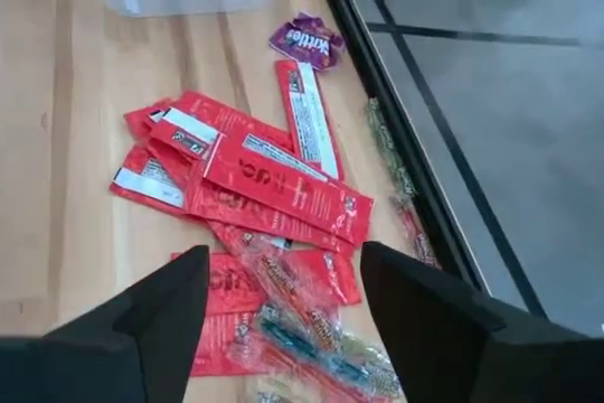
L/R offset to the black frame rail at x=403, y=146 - right by 137 mm
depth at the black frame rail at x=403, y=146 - 363 mm
